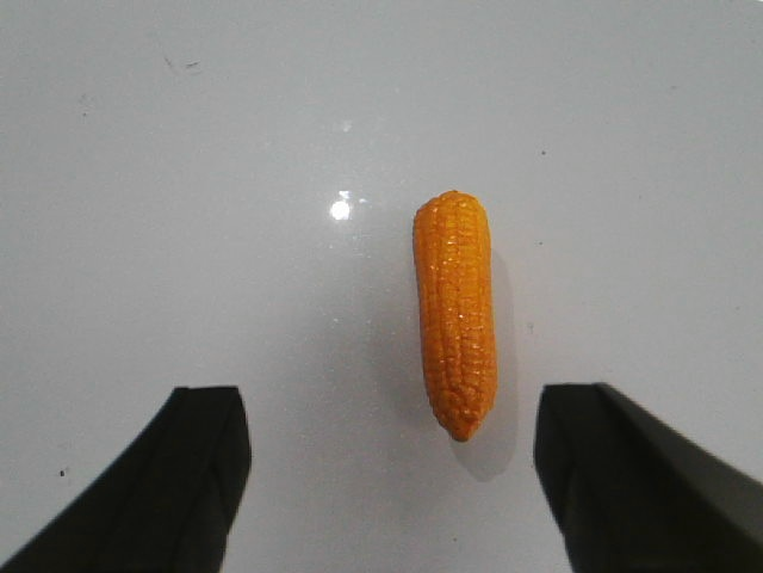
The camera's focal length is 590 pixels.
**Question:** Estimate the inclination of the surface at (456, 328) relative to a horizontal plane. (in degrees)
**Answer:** 5

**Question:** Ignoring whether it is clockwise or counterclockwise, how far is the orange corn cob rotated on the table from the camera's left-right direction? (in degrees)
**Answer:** 88

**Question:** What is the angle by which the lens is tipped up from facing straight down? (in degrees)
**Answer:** 24

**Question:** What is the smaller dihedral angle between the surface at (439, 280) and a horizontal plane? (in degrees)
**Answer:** 20

